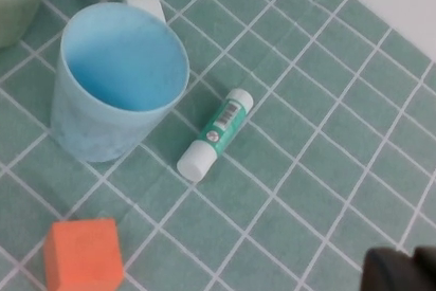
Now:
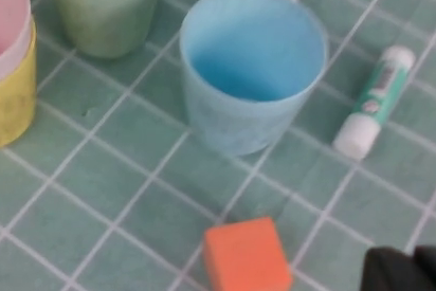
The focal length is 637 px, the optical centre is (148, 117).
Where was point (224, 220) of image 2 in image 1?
[69, 220]
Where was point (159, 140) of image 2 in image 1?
[18, 135]
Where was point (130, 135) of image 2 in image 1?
out of view
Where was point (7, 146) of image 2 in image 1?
out of view
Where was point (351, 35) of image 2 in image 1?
[206, 72]
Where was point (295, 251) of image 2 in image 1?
[128, 256]
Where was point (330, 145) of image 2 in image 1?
[174, 165]
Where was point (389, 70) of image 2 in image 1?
[233, 108]
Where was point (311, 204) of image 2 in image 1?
[148, 216]
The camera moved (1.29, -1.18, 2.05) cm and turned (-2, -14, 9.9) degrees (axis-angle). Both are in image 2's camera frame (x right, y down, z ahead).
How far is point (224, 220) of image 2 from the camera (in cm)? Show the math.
In image 1: (69, 220)
Lens distortion: small
Without the rotation = (69, 220) rotated by (2, 14, -9.9) degrees = (242, 196)
Shift in y = 196 - 220 = -24 px
Pixels from centre = 196 - 117 = 79 px
Depth = (focal length * move down - pixels from centre * move ahead) / shift = (637 * (-1.18) - 79 * 2.05) / (-24) = (-751.66 - 161.95) / (-24) = -913.61 / (-24) = 38.1 cm
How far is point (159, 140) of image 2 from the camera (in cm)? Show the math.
In image 1: (18, 135)
Lens distortion: small
Without the rotation = (18, 135) rotated by (2, 14, -9.9) degrees = (178, 121)
Shift in x = 178 - 159 = 19 px
Pixels from centre = 178 - 148 = 30 px
Depth = (focal length * move right - pixels from centre * move ahead) / shift = (637 * 1.29 - 30 * 2.05) / 19 = (821.73 - 61.5) / 19 = 760.23 / 19 = 40.0 cm
